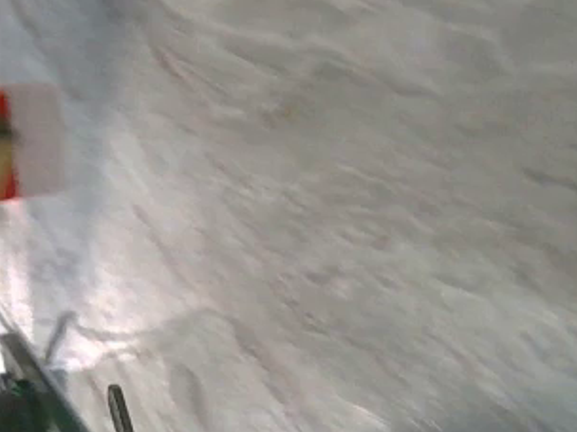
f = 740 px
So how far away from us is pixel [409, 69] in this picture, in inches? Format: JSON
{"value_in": 5.0}

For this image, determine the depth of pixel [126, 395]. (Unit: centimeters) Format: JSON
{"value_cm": 29.0}

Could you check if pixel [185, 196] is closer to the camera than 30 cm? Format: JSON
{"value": true}

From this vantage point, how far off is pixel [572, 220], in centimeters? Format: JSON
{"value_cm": 10.4}

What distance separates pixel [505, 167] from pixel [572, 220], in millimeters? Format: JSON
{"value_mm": 13}

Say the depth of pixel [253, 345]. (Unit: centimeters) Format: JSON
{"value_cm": 18.7}

